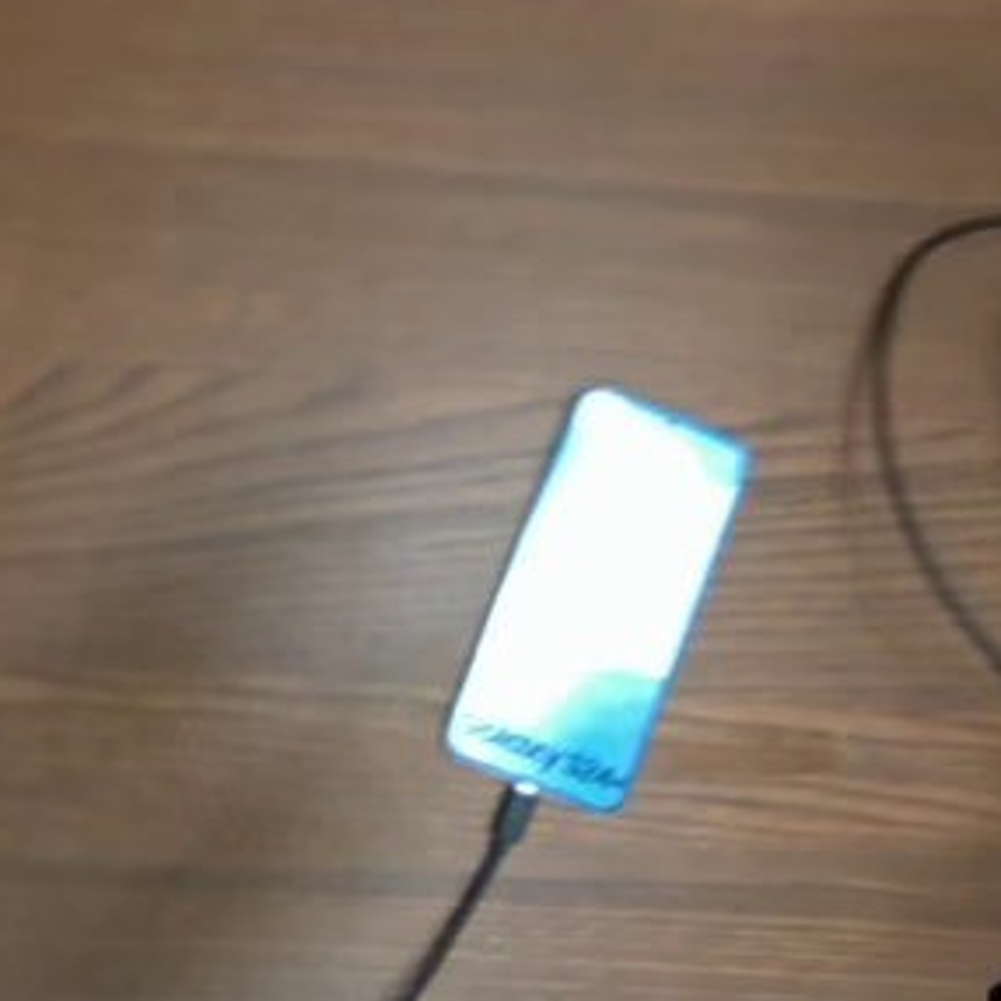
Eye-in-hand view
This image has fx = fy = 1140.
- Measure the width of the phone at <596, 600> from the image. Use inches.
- 3.0 inches
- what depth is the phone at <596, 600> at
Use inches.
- 17.7 inches
